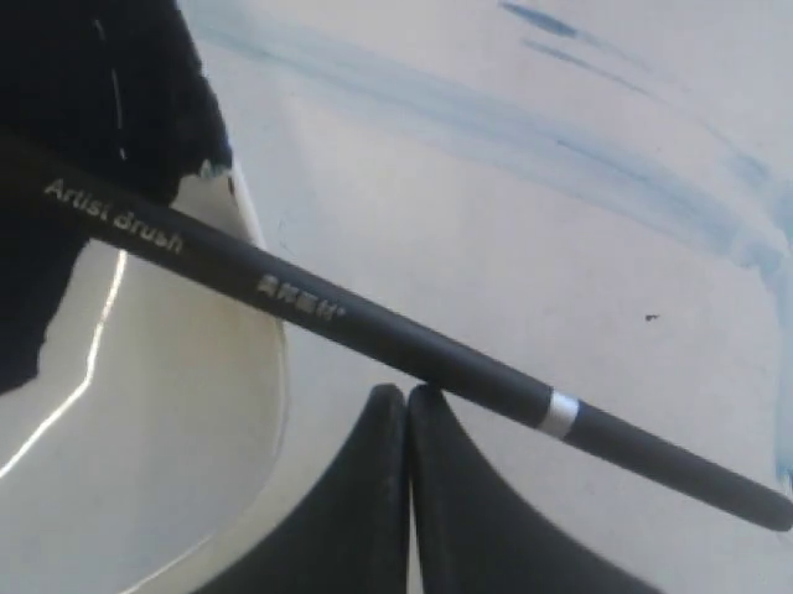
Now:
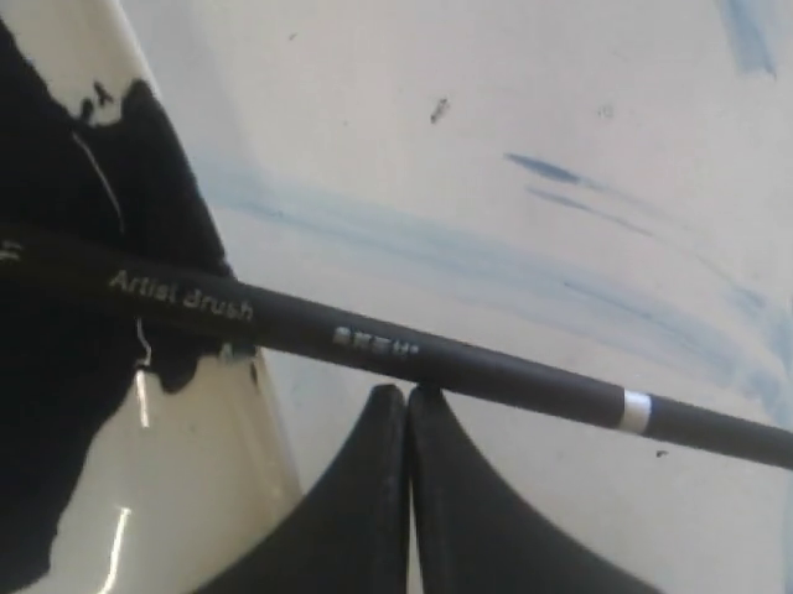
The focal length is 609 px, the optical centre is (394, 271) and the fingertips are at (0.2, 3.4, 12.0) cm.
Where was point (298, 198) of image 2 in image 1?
[286, 38]
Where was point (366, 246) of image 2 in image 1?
[355, 91]
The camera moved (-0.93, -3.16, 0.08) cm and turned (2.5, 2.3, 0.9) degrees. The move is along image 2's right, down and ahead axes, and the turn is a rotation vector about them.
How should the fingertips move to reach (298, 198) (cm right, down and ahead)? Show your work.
Match in image 1: (286, 38)
Lens distortion: small
Corrected for the turn = (286, 38) rotated by (-2.5, -2.3, -0.9) degrees = (259, 68)
Disparity in y = 68 − 198 = -130 px
Pixels from centre = 68 − 271 = -203 px
Depth = (focal length × move down − pixels from centre × move ahead) ÷ disparity = (609 × (-3.16) − (-203) × 0.08) ÷ (-130) = (-1924.44 − (-16.24)) ÷ (-130) = -1908.2 ÷ (-130) = 14.7 cm
Right of the camera = (x − centre x) × depth ÷ focal length = (298 − 394) × 14.7 ÷ 609 = -2.3 cm
Down from the camera = (y − centre y) × depth ÷ focal length = (198 − 271) × 14.7 ÷ 609 = -1.8 cm
From the fingertips = (right, down, depth) − fingertips = (-2.3, -1.8, 14.7) − (0.2, 3.4, 12.0) = (-2.5, -5.2, 2.7) cm
Is that point where the fingertips would close? no
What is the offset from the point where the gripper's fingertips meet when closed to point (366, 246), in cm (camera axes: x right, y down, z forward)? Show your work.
Match in image 1: (355, 91)
Lens distortion: small
Corrected for the turn = (355, 91) rotated by (-2.5, -2.3, -0.9) degrees = (328, 120)
Disparity in y = 120 − 246 = -126 px
Pixels from centre = 120 − 271 = -151 px
Depth = (focal length × move down − pixels from centre × move ahead) ÷ disparity = (609 × (-3.16) − (-151) × 0.08) ÷ (-126) = (-1924.44 − (-12.08)) ÷ (-126) = -1912.36 ÷ (-126) = 15.2 cm
Right of the camera = (x − centre x) × depth ÷ focal length = (366 − 394) × 15.2 ÷ 609 = -0.7 cm
Down from the camera = (y − centre y) × depth ÷ focal length = (246 − 271) × 15.2 ÷ 609 = -0.6 cm
From the fingertips = (right, down, depth) − fingertips = (-0.7, -0.6, 15.2) − (0.2, 3.4, 12.0) = (-0.9, -4.0, 3.2) cm
Is that point where the fingertips would close? no
